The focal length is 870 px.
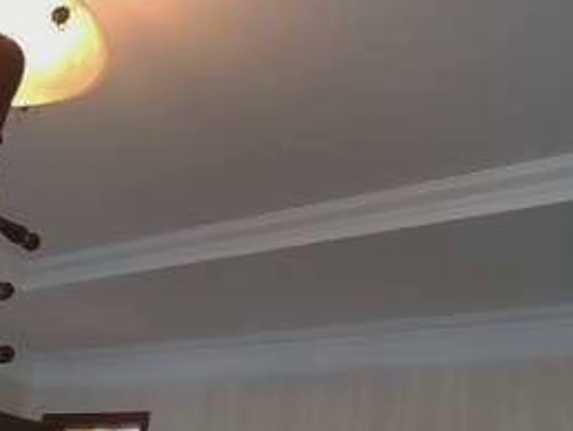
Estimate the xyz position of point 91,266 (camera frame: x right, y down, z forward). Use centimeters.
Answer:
(-95.9, 25.2, 420.8)

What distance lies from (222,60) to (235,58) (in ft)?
0.152

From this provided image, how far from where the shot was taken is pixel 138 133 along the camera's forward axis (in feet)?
10.359

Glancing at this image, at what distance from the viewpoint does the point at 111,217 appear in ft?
12.597

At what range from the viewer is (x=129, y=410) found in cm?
510.1

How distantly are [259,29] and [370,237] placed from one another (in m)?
1.143

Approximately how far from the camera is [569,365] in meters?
3.741

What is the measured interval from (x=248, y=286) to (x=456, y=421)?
3.697 ft

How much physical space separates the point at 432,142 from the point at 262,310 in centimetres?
163.3

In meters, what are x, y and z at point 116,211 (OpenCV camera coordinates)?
(-0.752, -0.017, 3.788)

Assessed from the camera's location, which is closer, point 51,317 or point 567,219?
point 567,219

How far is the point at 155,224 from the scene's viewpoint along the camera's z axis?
386.2 cm

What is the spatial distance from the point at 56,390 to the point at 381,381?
7.888 feet

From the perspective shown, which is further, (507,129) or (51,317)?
(51,317)

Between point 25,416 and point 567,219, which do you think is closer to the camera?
point 567,219

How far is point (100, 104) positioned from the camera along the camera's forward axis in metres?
3.005

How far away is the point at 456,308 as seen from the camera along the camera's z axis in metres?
3.979

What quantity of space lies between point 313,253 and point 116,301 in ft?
4.455

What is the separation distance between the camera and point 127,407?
5110 mm

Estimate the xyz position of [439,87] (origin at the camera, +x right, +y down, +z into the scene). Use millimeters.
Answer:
(462, -388, 2709)

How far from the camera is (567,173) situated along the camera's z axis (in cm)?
298.2
